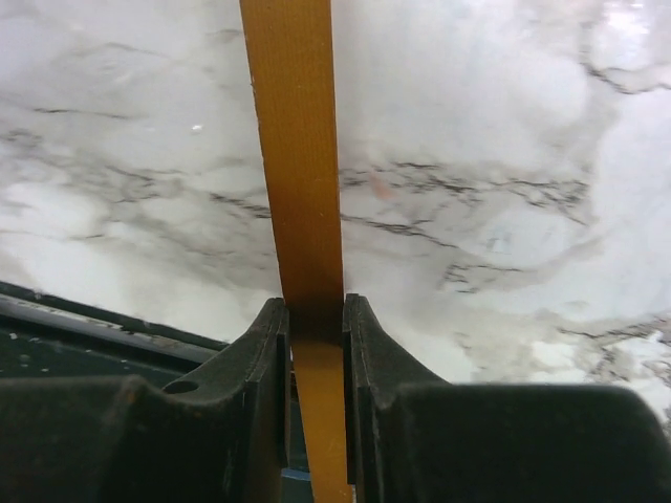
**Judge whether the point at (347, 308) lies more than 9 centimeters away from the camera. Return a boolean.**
True

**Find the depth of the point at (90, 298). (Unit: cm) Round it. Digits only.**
16

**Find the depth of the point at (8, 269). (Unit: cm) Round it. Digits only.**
15

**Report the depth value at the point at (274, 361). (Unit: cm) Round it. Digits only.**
10

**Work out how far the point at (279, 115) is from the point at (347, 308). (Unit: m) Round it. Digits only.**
0.06

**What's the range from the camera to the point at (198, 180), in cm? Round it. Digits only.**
13

